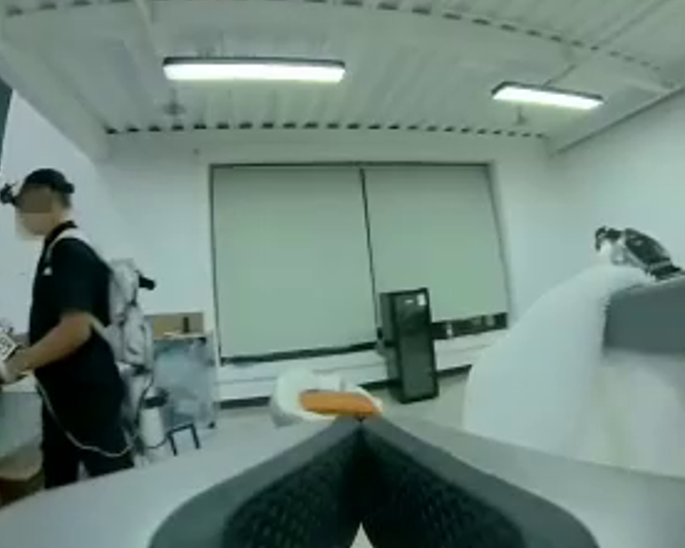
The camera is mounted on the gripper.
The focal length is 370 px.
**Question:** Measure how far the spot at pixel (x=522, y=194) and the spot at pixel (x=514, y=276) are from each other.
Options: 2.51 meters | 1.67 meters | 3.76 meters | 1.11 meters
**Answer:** 1.11 meters

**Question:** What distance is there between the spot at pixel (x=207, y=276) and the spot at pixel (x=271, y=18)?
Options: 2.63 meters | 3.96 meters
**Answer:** 2.63 meters

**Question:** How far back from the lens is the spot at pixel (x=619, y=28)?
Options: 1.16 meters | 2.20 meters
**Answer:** 2.20 meters

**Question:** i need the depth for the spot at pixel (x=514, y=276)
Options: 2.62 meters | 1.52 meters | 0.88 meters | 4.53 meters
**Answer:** 4.53 meters

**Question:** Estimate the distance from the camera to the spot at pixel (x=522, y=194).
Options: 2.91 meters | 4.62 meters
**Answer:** 4.62 meters

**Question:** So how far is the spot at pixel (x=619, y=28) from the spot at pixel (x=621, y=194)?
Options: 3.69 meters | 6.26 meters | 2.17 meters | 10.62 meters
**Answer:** 2.17 meters

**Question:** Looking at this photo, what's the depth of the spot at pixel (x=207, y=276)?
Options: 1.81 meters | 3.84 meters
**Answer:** 3.84 meters

